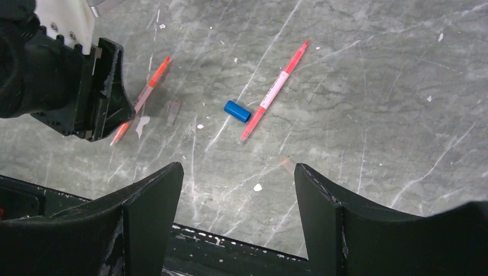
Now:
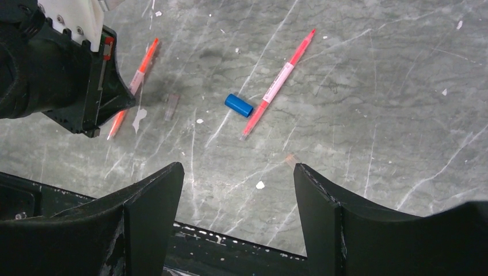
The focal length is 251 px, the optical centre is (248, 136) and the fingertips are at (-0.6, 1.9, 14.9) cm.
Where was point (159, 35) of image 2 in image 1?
[162, 46]
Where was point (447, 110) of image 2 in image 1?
[432, 115]
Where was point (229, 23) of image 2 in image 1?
[229, 35]
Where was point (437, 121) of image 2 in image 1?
[423, 125]
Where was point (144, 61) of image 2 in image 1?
[154, 77]
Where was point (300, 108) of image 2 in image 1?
[295, 114]
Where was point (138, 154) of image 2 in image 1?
[141, 159]
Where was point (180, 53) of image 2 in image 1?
[182, 62]
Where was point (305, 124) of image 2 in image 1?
[300, 129]
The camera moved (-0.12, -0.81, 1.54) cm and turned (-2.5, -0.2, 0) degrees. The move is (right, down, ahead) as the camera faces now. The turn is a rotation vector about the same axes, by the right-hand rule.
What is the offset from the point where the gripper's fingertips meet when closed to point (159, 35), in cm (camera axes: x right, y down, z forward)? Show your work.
In image 1: (162, 46)
Lens distortion: small
Without the rotation = (162, 46) rotated by (2.5, 0.2, 0) degrees = (162, 34)
Disparity in x = 162 - 159 = 3 px, too small to triangulate
Depth by eye ≈ 30.8 cm
Right of the camera ≈ -11.1 cm
Down from the camera ≈ -12.5 cm
Offset = (right, down, depth) - fingertips = (-11.1, -12.5, 30.8) - (-0.6, 1.9, 14.9) = (-10.5, -14.4, 15.9) cm
Would the fingertips close on that exact spot? no
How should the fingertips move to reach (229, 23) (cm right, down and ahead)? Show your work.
In image 1: (229, 35)
Lens distortion: small
Without the rotation = (229, 35) rotated by (2.5, 0.2, 0) degrees = (230, 22)
Disparity in x = 230 - 229 = 1 px, too small to triangulate
Depth by eye ≈ 29.0 cm
Right of the camera = (x - centre x) · depth / focal length = (229 - 248) · 29.0 / 251 = -2.2 cm
Down from the camera = (y - centre y) · depth / focal length = (23 - 136) · 29.0 / 251 = -13.1 cm
Offset = (right, down, depth) - fingertips = (-2.2, -13.1, 29.0) - (-0.6, 1.9, 14.9) = (-1.6, -15.0, 14.1) cm
Would the fingertips close on that exact spot? no
